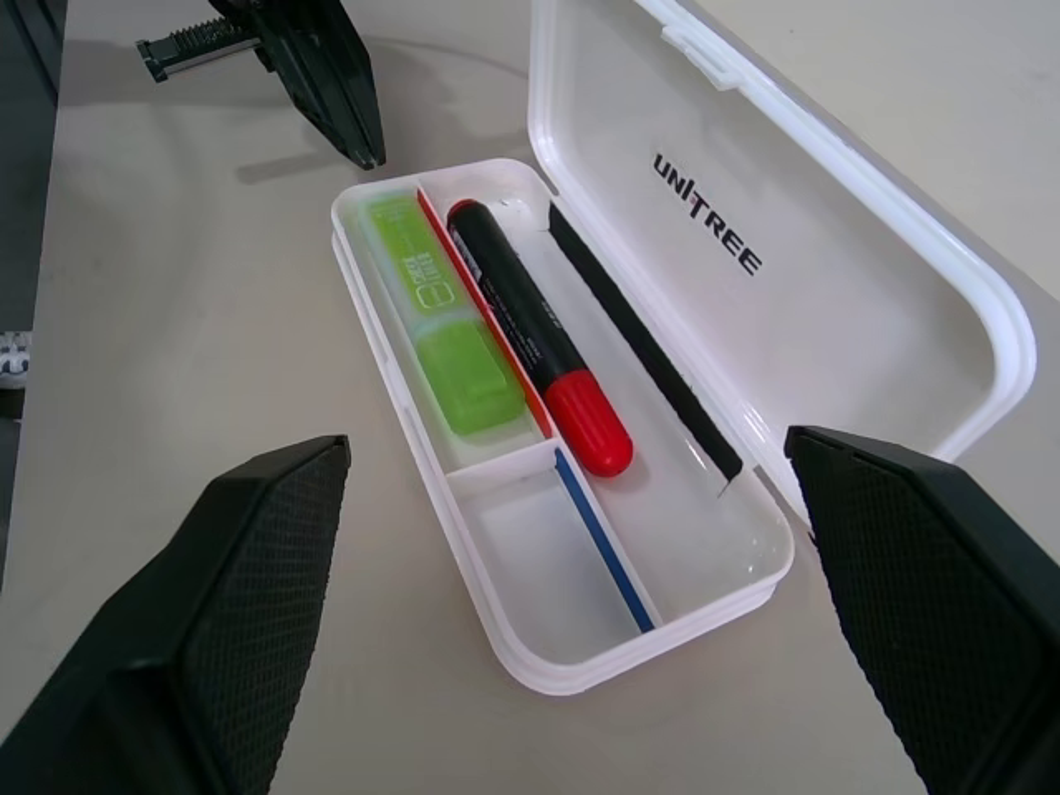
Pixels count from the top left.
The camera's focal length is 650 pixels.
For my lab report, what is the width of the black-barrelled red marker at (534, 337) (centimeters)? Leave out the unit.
1.9
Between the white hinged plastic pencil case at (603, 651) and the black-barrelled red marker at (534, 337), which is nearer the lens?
white hinged plastic pencil case
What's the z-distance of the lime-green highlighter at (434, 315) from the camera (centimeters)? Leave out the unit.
23.7
